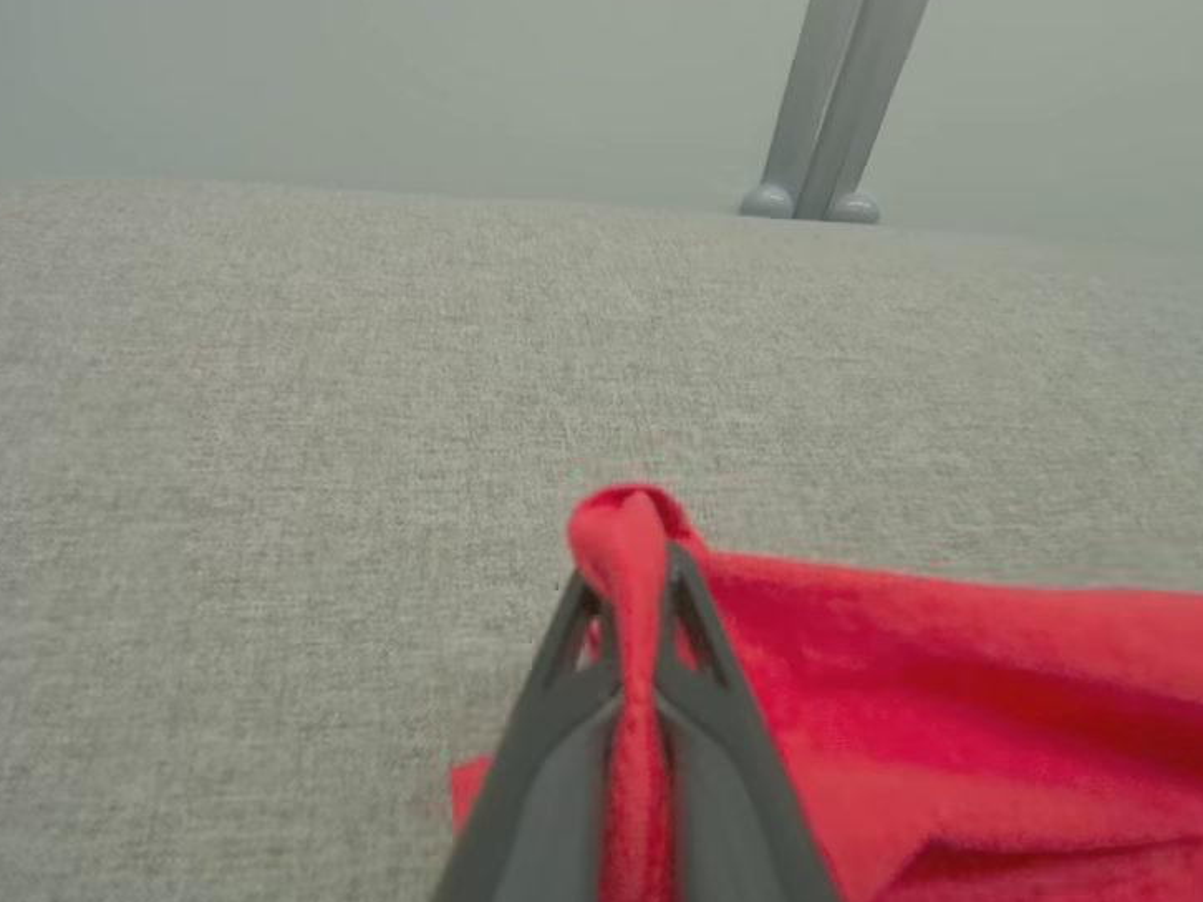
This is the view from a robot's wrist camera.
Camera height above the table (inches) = 5.0
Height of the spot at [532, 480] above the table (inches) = 0.0
